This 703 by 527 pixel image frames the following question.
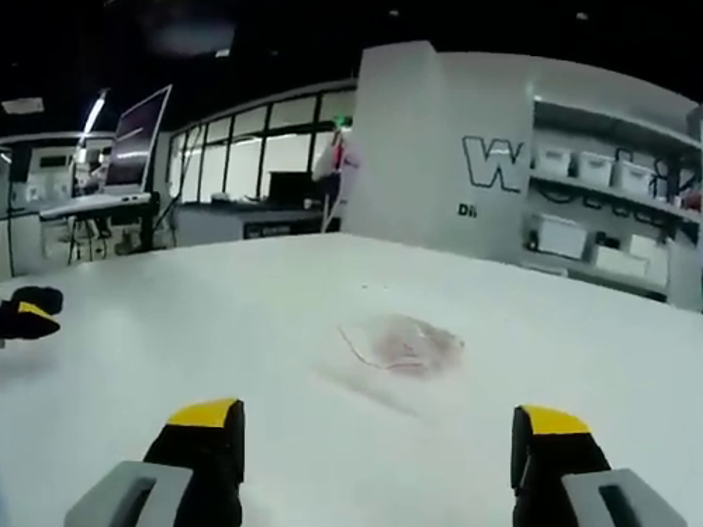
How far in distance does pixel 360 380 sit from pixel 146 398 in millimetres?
177

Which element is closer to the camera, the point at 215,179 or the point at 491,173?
the point at 491,173

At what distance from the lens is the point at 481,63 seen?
2.236 metres

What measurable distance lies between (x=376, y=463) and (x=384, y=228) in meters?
2.768

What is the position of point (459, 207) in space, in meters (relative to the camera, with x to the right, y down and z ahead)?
(0.991, -0.528, 2.592)

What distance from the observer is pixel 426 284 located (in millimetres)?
555

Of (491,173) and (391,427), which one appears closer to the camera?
(391,427)

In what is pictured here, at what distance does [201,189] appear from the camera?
5079mm

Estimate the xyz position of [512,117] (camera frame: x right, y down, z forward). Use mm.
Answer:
(1465, -1380, 2217)

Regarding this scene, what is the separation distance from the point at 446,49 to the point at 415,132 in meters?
1.052

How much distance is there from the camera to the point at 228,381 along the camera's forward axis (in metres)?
0.211

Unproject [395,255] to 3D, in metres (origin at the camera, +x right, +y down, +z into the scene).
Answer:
(0.127, -0.024, 0.844)

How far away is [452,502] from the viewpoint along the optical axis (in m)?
0.115

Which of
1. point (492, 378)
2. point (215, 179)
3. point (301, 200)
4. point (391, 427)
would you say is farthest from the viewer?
point (215, 179)

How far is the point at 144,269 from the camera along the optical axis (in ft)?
1.531

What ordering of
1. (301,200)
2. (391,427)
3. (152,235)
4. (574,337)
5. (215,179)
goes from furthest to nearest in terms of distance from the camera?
(215,179), (301,200), (152,235), (574,337), (391,427)

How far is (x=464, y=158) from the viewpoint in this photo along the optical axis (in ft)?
8.192

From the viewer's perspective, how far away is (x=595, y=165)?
1557mm

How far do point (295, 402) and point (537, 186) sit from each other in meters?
2.759

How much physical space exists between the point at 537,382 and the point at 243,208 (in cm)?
244.8

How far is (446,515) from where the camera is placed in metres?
0.107

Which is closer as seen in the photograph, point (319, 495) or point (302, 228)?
point (319, 495)

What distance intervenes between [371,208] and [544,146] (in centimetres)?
170.4
